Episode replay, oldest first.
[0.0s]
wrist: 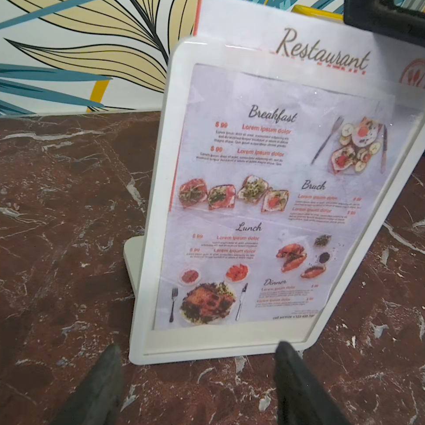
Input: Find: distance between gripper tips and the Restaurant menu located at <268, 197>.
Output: 104 mm
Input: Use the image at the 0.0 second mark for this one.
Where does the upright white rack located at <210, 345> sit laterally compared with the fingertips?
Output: 11 mm to the right
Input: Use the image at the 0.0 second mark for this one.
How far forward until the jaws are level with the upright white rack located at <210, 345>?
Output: 96 mm
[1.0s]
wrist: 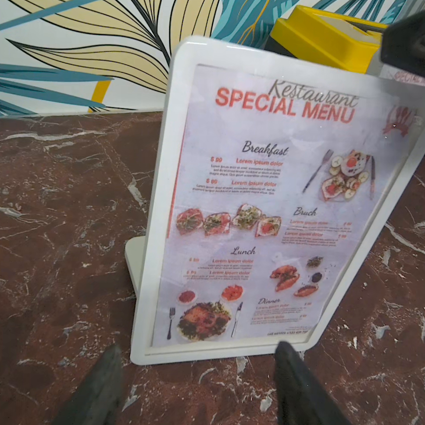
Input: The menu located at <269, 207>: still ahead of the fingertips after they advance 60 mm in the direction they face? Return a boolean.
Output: True
